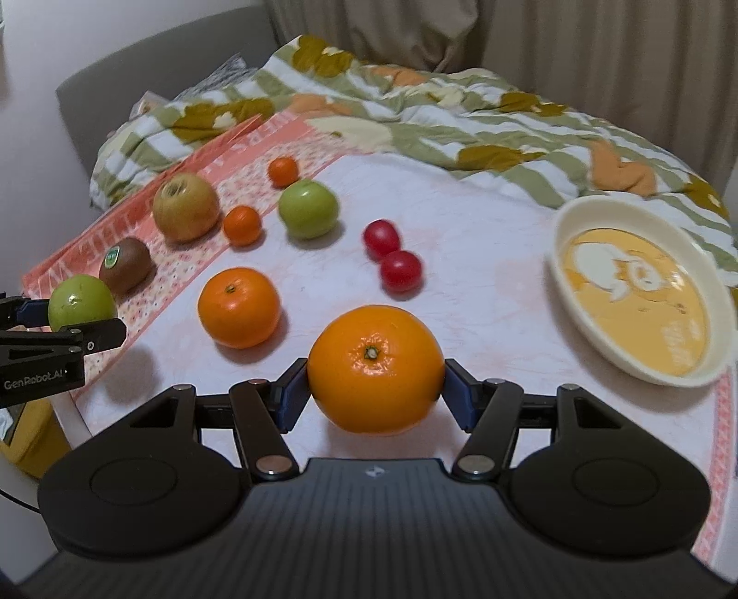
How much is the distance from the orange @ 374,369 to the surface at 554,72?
about 1417 mm
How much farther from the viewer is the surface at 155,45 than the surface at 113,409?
about 696 mm
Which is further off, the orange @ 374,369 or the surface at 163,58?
the surface at 163,58
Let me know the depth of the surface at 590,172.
about 638 mm
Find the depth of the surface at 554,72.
about 1010 mm
